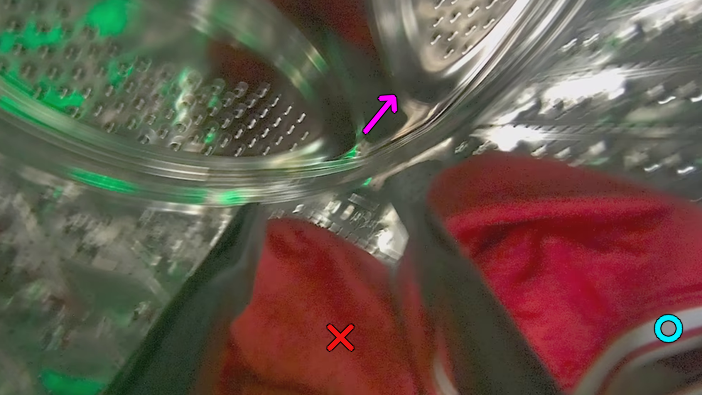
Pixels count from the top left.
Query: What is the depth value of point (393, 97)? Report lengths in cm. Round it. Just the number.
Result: 34
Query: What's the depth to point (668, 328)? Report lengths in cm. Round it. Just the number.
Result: 15
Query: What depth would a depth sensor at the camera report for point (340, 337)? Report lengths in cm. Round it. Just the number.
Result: 19
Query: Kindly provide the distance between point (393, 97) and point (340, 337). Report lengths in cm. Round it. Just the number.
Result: 24
